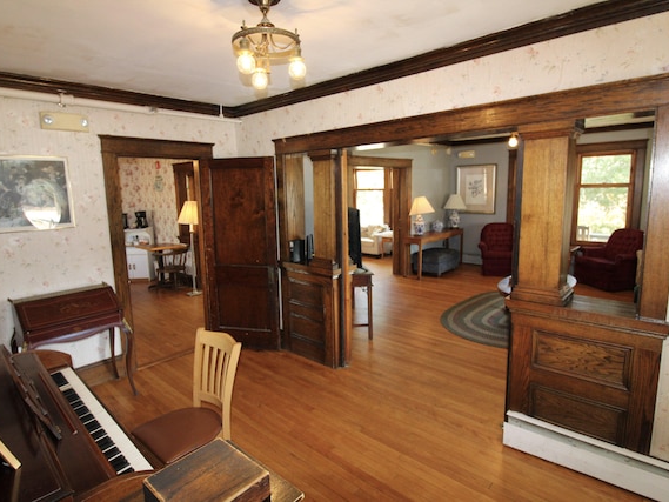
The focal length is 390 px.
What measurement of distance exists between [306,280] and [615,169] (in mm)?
5723

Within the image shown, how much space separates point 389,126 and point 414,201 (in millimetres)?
4018

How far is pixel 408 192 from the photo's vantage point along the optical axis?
7112mm

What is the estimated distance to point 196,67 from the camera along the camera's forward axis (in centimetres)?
283

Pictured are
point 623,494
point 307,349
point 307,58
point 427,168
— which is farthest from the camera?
point 427,168

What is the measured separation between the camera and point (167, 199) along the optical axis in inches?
282

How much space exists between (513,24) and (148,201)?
6.88m

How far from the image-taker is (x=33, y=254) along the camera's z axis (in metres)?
3.09

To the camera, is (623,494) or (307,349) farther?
(307,349)

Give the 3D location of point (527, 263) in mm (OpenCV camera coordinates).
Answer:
(1181, 79, 2443)

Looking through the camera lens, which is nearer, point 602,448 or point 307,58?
point 602,448

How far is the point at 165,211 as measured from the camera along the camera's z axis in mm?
7225

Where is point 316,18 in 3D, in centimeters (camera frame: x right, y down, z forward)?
(-9, -124, 208)

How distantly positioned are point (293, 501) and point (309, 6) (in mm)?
2080

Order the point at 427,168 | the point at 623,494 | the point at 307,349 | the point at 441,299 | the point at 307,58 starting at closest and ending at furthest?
the point at 623,494
the point at 307,58
the point at 307,349
the point at 441,299
the point at 427,168

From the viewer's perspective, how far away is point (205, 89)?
3.45 metres

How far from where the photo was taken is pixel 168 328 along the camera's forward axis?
4.79 meters

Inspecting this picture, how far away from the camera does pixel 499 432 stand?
8.82 ft

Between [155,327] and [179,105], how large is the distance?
8.82 ft

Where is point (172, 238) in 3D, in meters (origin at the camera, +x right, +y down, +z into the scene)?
(-3.02, -0.24, 7.22)

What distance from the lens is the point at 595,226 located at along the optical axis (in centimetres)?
673

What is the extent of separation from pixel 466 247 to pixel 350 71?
613cm

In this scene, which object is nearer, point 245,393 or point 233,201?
point 245,393
